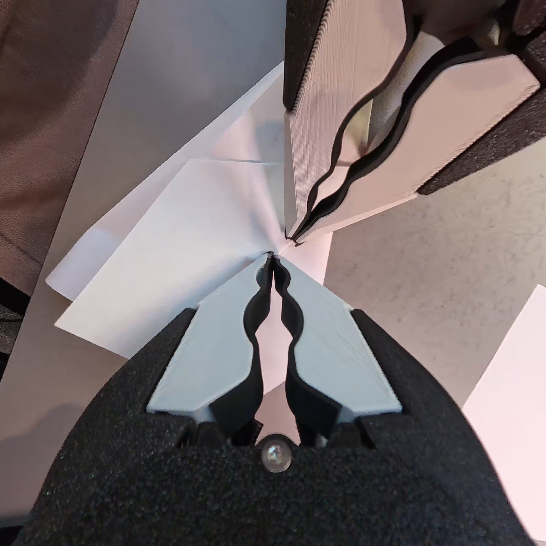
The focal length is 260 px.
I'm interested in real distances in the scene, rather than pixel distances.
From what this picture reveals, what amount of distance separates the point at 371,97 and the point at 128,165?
0.372 feet

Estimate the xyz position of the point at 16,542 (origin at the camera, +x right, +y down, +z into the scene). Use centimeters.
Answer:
(-4.4, 4.7, 4.4)

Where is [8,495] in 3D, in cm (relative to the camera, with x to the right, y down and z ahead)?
(-16.3, 13.8, 15.7)

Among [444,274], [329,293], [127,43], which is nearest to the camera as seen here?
[329,293]

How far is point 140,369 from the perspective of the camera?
7.3 cm

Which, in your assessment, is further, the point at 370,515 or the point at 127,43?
the point at 127,43

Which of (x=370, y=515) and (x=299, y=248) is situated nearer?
(x=370, y=515)

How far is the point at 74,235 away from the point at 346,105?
0.456 feet

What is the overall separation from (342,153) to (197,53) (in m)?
0.085

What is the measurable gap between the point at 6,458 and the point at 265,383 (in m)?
0.159

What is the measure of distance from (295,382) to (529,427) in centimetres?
27.9

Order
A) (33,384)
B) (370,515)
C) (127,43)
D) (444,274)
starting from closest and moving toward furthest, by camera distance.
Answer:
(370,515), (127,43), (33,384), (444,274)

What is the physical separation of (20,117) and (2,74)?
17 millimetres

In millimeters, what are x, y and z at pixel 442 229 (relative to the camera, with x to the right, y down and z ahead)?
(109, -27, 168)

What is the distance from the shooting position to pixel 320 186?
15.2 cm

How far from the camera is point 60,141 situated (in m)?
0.152

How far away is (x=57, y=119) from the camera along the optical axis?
0.149m

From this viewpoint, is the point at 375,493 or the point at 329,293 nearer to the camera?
the point at 375,493

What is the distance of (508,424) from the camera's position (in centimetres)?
21.1

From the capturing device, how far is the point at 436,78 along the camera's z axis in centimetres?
7.9

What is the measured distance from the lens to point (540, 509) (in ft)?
0.787

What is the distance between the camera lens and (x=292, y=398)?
73 mm

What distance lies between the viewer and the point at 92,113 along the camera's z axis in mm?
152
